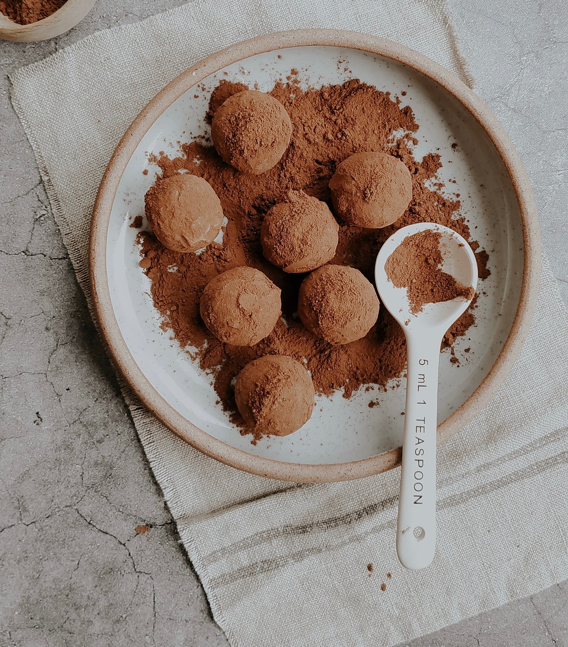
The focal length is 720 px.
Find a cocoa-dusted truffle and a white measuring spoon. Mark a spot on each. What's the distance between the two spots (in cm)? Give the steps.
Cocoa-dusted truffle: at (371, 189), depth ≈ 25.8 cm
White measuring spoon: at (421, 388), depth ≈ 27.0 cm
Gap in the image plane ≈ 7.5 cm
Depth gap = 27.0 − 25.8 = 1.2 cm
Straight-line distance = √(gap in the image plane² + depth gap²) = √(7.5² + 1.2²) = 7.6 cm
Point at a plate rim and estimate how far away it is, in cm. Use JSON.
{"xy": [111, 191], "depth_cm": 26.4}
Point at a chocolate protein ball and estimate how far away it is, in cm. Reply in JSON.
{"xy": [338, 303], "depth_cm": 25.6}
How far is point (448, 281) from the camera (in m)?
0.277
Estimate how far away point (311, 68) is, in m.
0.280
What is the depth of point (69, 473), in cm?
29.7
